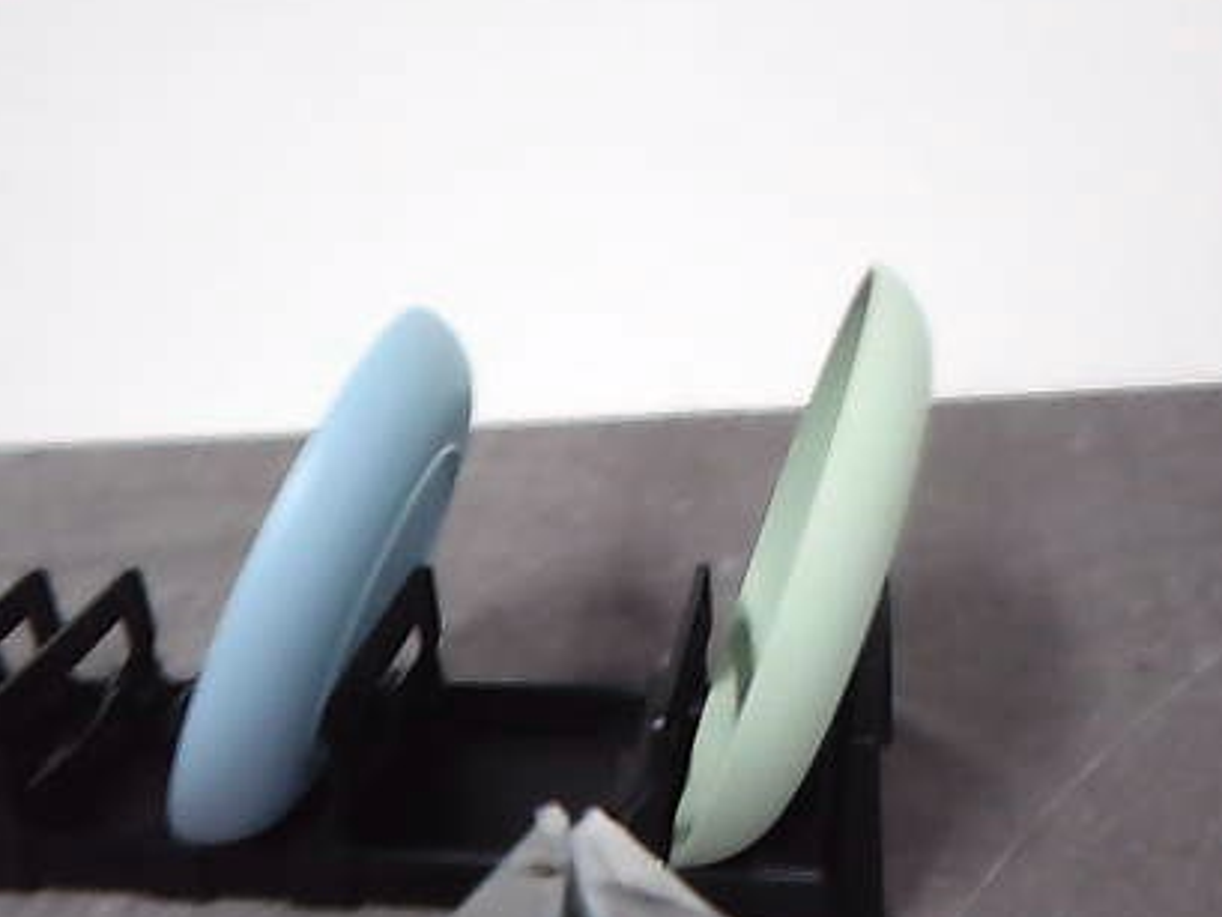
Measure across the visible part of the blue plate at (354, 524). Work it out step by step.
True size ≈ 18.2 cm
Edges: (195, 839), (449, 332)
Size in the image = √((449 − 195)² + (839 − 332)²) = 567 px
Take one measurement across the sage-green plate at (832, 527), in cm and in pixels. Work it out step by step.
True size ≈ 17.4 cm
Edges: (712, 860), (913, 304)
Size in the image = √((913 − 712)² + (860 − 304)²) = 591 px
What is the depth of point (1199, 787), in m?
0.46
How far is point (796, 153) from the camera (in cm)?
74.4
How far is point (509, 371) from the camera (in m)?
0.84
